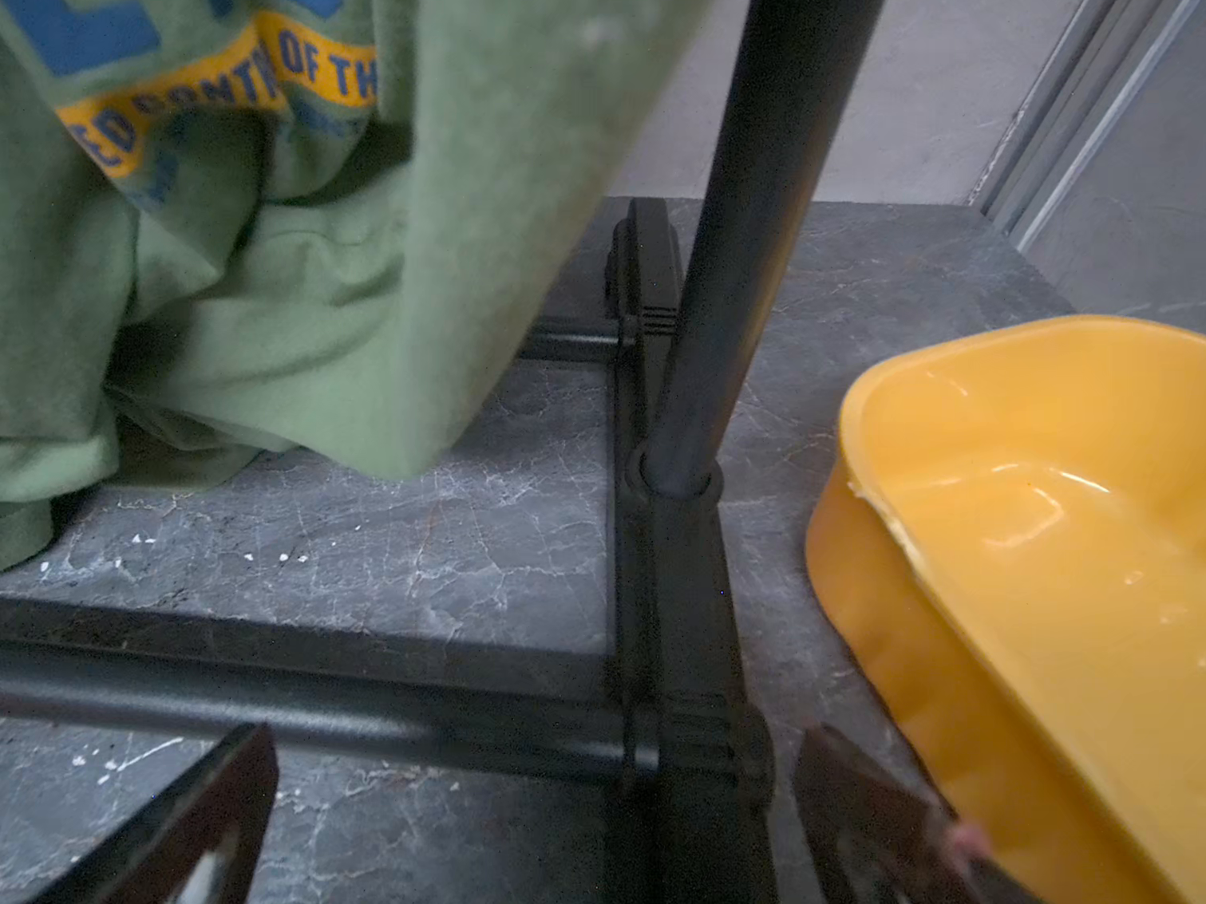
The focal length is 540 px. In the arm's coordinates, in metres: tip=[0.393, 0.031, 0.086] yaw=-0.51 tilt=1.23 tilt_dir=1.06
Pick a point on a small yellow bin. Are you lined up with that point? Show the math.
Small yellow bin: at (1074, 535)
Spot straight below the gripper: (544, 839)
Gap right in the image ≈ 0.205 m
Gap up in the image ≈ 0.093 m
Image right, in the arm's axes = (cos(yaw), sin(yaw)) = (cos(-0.51), sin(-0.51)) = (0.873, -0.488)
Image up, in the arm's axes = (-sin(yaw), cos(yaw)) = (0.488, 0.873)
Move = gap right * image right + gap up * image up = 0.205 * (0.873, -0.488) + 0.093 * (0.488, 0.873) = (0.224, -0.019) m
Target = tip + move = (0.393, 0.031) + (0.224, -0.019) = (0.617, 0.012) m
Distance to move = sqrt(0.224^2 + (-0.019)^2) = 0.225 m
Lined up (within 0.02 m)? 0.225 >= 0.02, so no
